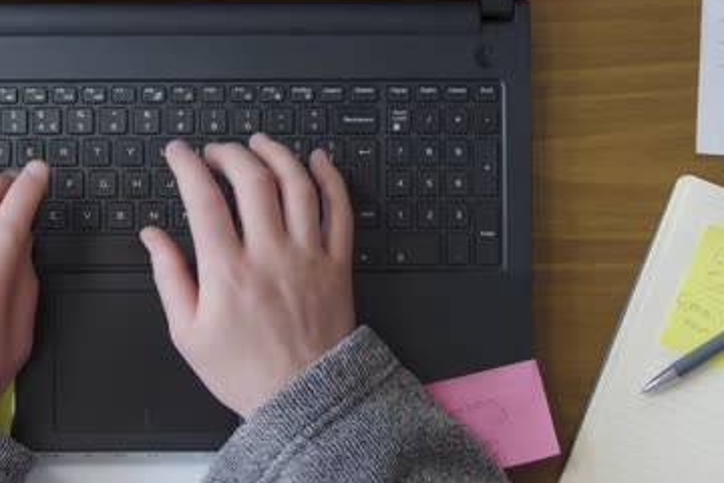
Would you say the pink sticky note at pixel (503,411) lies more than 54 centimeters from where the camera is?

Yep.

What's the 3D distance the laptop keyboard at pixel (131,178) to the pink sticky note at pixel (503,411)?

Straight line: 25.6 centimeters.

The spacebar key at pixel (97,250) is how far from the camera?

Roughly 97.0 centimeters.

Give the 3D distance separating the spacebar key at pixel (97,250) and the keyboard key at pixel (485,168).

About 23.2 centimeters, straight-line.

